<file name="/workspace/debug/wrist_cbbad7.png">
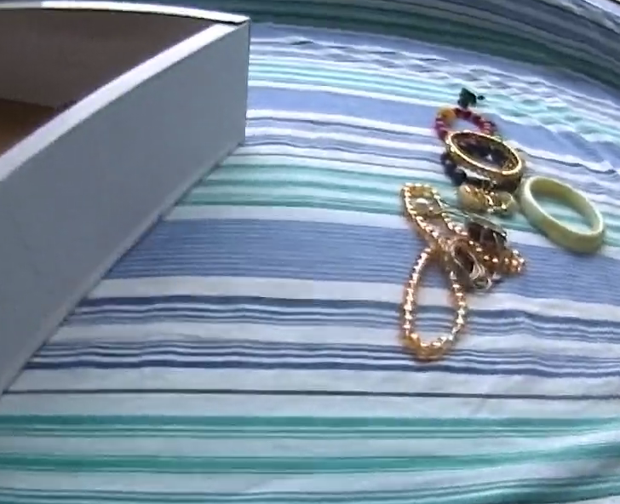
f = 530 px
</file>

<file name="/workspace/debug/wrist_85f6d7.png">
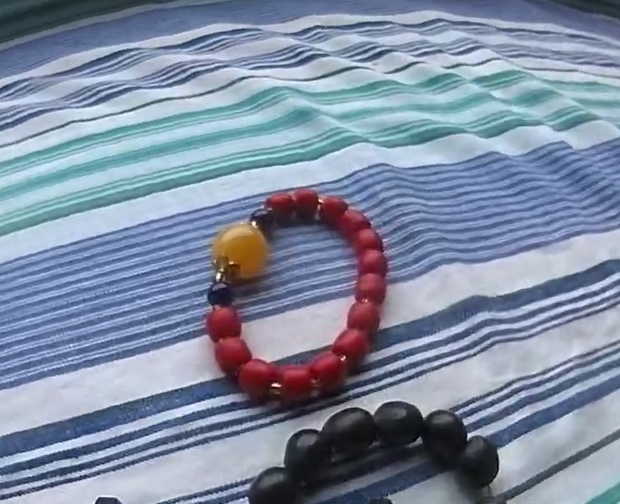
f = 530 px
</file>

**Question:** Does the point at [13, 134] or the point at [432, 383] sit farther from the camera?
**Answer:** The point at [13, 134].

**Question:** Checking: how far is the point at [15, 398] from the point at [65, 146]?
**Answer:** 4.6in.

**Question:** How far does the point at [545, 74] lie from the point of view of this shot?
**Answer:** 11.8in.

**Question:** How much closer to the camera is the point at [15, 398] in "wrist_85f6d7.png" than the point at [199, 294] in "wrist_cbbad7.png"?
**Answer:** 5.9in.

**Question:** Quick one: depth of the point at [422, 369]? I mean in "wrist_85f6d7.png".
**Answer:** 5.7in.

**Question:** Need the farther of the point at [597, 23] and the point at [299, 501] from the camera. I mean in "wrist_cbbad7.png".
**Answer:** The point at [597, 23].

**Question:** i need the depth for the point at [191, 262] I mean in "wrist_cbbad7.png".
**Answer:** 11.5in.

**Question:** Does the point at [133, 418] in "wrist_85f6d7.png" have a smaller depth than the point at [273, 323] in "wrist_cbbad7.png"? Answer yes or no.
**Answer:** Yes.

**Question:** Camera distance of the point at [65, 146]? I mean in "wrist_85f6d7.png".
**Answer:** 7.9in.

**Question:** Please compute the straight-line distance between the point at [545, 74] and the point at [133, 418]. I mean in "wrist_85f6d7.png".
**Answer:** 12.1in.

